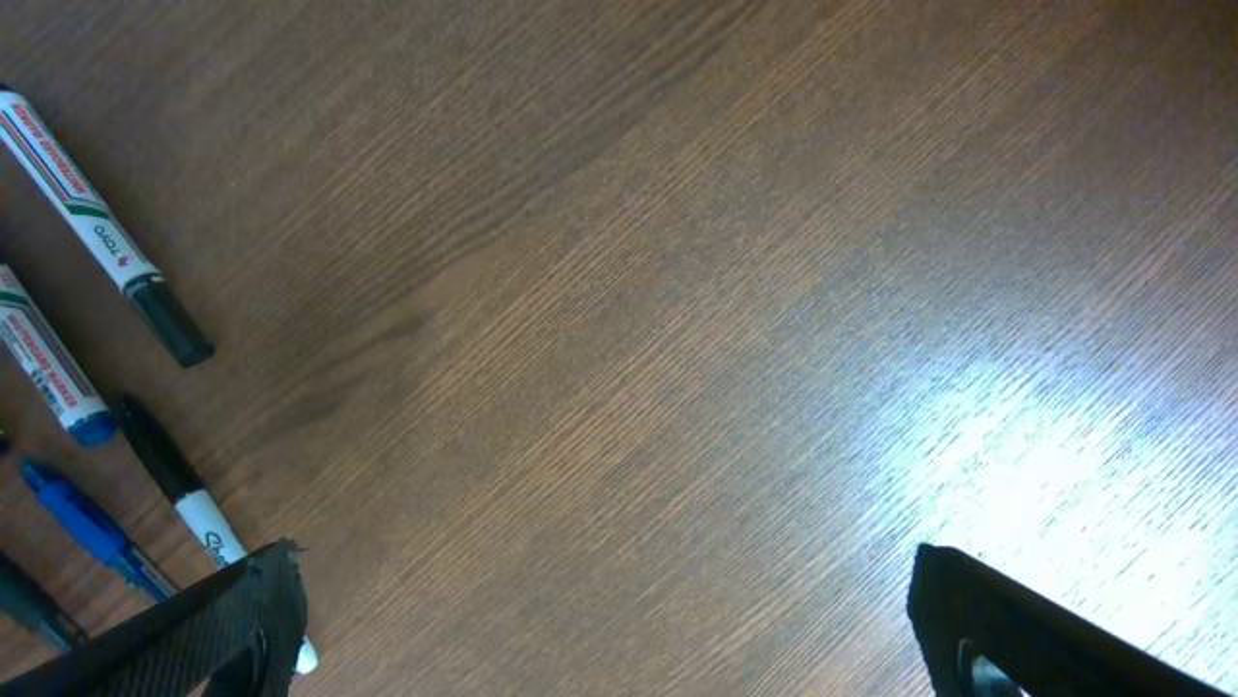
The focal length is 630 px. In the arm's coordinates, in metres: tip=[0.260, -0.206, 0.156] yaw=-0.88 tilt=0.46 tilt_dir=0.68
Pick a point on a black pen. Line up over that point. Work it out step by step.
Black pen: pixel (41, 612)
Where the gripper would land: (613, 443)
Gap right in the image ≈ -0.235 m
Gap up in the image ≈ -0.071 m
Image right, in the arm's axes = (cos(yaw), sin(yaw)) = (cos(-0.88), sin(-0.88)) = (0.637, -0.771)
Image up, in the arm's axes = (-sin(yaw), cos(yaw)) = (0.771, 0.637)
Move = gap right · image right + gap up · image up = -0.235 · (0.637, -0.771) + (-0.071) · (0.771, 0.637) = (-0.204, 0.136) m
Goal = tip + move = (0.260, -0.206) + (-0.204, 0.136) = (0.056, -0.070) m
Distance to move = √((-0.204)² + 0.136²) = 0.245 m
Lined up before moving (within 0.02 m)? 0.245 ≥ 0.02, so no
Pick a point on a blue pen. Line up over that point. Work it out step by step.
Blue pen: pixel (84, 519)
Where the gripper would land: (613, 443)
Gap right in the image ≈ -0.215 m
Gap up in the image ≈ -0.031 m
Image right, in the arm's axes = (cos(yaw), sin(yaw)) = (cos(-0.88), sin(-0.88)) = (0.637, -0.771)
Image up, in the arm's axes = (-sin(yaw), cos(yaw)) = (0.771, 0.637)
Move = gap right · image right + gap up · image up = -0.215 · (0.637, -0.771) + (-0.031) · (0.771, 0.637) = (-0.161, 0.146) m
Goal = tip + move = (0.260, -0.206) + (-0.161, 0.146) = (0.099, -0.060) m
Distance to move = √((-0.161)² + 0.146²) = 0.217 m
Lined up before moving (within 0.02 m)? 0.217 ≥ 0.02, so no
